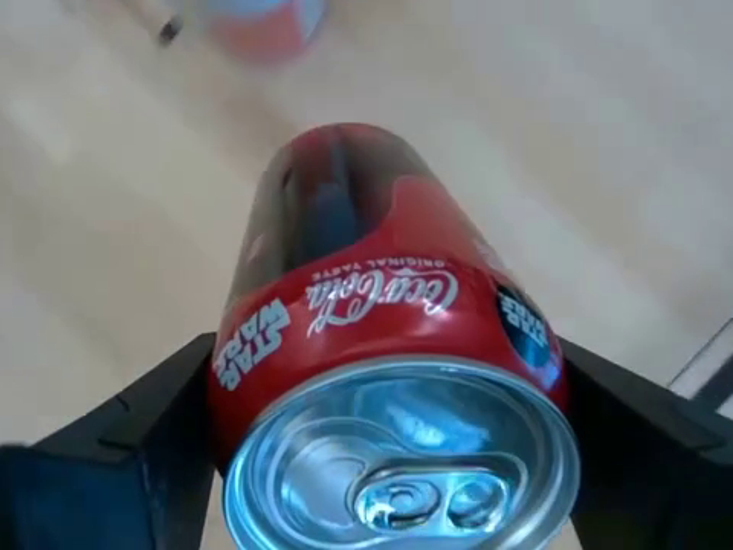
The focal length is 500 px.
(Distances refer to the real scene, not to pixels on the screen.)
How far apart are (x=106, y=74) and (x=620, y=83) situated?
37.9 centimetres

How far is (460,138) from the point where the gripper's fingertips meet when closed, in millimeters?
189

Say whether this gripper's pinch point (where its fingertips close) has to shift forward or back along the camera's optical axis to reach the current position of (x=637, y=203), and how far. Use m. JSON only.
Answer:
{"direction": "forward", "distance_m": 0.139}

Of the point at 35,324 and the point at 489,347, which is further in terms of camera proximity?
the point at 35,324

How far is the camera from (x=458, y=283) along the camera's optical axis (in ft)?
0.253

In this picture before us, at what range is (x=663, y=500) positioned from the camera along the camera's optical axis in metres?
0.070

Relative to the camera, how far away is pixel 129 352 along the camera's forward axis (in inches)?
15.45

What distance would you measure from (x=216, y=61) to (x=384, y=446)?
40.0 cm

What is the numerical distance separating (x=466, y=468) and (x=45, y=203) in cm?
43.5

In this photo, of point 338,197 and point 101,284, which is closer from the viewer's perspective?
point 338,197

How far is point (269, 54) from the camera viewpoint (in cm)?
24.4

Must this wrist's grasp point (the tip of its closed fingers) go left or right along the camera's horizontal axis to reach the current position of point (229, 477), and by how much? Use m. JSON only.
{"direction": "left", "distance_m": 0.022}

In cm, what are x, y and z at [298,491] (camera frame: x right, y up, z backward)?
(-1.1, -3.4, -7.8)

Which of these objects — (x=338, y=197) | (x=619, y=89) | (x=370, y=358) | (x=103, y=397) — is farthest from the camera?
(x=103, y=397)

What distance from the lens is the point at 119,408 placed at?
0.227ft

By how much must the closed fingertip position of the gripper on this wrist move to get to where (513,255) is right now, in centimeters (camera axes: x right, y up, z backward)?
(7.0, 2.8, -14.1)

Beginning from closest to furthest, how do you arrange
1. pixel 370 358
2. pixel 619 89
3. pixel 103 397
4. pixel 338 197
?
pixel 370 358 → pixel 338 197 → pixel 619 89 → pixel 103 397

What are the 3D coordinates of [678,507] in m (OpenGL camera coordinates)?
(0.040, -0.030, -0.067)

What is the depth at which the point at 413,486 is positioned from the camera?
80mm

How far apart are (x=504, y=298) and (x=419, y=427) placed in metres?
0.024

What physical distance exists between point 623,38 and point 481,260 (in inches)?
8.90

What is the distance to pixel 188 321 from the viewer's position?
15.47 inches

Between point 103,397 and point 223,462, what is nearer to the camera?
point 223,462

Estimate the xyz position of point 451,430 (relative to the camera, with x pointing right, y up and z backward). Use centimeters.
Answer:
(1.3, -2.3, -7.7)

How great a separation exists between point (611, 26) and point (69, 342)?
430 millimetres

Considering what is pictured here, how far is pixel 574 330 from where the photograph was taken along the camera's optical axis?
24.8 centimetres

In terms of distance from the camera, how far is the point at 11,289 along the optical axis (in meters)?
0.394
